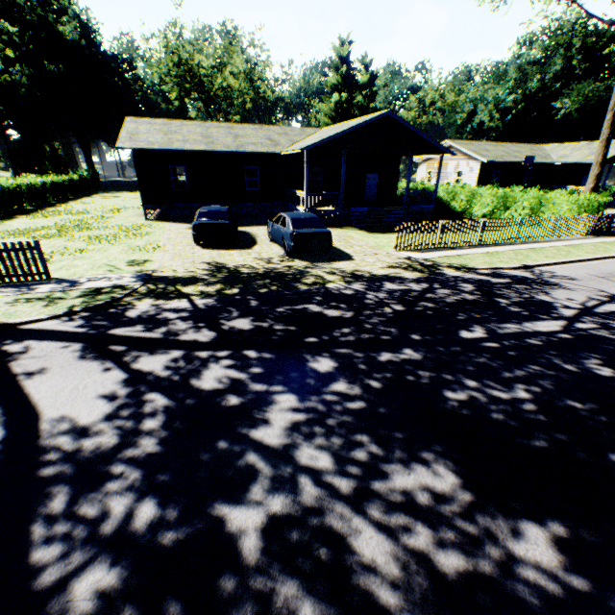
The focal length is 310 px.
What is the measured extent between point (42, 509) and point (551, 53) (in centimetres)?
7197

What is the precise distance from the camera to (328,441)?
4.25 metres

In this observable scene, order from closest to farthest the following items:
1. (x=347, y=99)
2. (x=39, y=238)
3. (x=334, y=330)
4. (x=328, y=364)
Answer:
(x=328, y=364)
(x=334, y=330)
(x=39, y=238)
(x=347, y=99)

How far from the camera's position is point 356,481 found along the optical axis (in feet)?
12.2

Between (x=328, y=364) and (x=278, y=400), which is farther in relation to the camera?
(x=328, y=364)

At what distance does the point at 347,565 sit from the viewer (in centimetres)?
293

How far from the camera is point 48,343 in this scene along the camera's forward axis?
6457 mm

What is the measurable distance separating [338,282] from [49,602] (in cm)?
887

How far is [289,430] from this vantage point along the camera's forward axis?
14.5ft

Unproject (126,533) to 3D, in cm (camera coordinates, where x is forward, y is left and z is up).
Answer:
(315, 185, -232)

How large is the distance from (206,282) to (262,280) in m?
1.80

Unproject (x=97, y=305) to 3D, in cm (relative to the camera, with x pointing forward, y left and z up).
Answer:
(808, 552, 6)

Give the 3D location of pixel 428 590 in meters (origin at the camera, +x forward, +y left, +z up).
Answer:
(2.77, -1.08, -2.55)

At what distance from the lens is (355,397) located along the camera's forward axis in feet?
16.7

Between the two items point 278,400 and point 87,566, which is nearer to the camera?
point 87,566

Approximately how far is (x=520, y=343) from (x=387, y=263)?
20.2ft

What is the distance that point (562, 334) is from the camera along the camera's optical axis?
281 inches

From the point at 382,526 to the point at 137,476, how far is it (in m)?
2.91

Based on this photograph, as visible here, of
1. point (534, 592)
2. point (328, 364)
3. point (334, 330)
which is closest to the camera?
point (534, 592)

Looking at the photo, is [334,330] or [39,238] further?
[39,238]

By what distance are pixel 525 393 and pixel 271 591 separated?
15.9ft

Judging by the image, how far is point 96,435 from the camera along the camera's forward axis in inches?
168

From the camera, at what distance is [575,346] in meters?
6.66
